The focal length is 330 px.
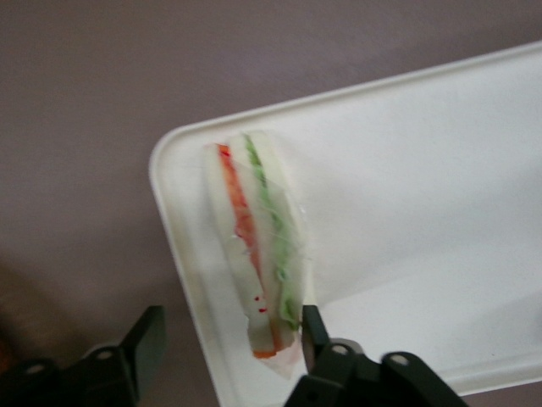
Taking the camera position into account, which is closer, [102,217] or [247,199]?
[247,199]

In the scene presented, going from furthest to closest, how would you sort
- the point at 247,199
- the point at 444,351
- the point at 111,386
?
the point at 444,351 > the point at 247,199 > the point at 111,386

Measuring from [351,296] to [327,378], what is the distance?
0.184 m

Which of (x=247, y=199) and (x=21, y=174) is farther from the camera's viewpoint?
(x=21, y=174)

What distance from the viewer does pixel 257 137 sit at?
22.9cm

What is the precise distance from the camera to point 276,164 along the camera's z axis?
232 millimetres

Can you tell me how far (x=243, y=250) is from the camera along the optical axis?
0.562ft

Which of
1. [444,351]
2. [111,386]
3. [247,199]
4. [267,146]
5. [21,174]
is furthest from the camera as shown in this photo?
[444,351]

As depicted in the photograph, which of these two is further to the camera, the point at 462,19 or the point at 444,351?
the point at 444,351

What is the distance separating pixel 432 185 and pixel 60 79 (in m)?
0.293

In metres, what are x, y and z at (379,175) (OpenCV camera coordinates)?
(0.082, -0.025, 0.254)

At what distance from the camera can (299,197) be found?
257 mm

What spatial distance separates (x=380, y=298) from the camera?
10.71 inches

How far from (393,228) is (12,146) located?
0.303m

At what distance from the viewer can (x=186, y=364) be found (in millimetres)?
287

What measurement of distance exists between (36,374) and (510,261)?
0.314 meters

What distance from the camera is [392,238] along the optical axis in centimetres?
26.3

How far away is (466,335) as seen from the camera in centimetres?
27.8

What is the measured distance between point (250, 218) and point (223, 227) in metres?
0.017

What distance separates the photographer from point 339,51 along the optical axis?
239mm

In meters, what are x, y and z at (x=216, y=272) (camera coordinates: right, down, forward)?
(-0.046, 0.052, 0.266)

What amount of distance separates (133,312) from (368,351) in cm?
20.4

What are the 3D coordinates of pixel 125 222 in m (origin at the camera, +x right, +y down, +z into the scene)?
(-0.119, 0.012, 0.263)
